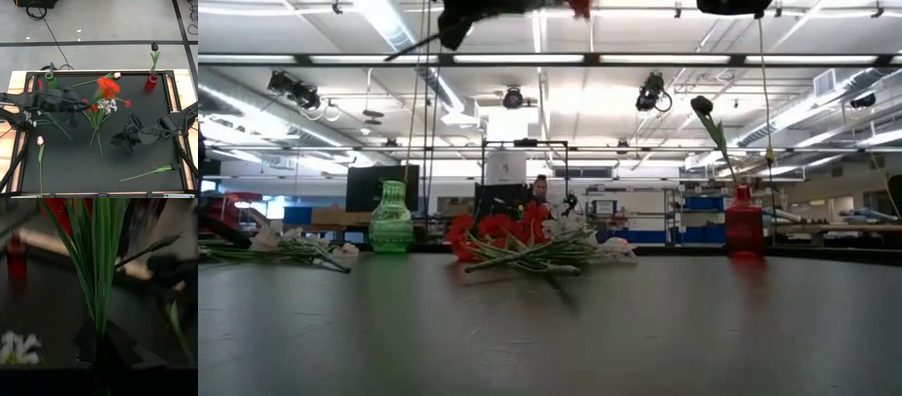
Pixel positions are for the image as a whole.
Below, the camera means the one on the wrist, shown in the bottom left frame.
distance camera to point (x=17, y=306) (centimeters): 46
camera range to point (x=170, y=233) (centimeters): 381
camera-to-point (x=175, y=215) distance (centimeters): 487
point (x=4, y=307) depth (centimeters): 45
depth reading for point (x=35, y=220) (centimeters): 289
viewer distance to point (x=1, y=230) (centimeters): 241
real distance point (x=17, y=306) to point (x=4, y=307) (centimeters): 3
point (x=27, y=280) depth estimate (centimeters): 55
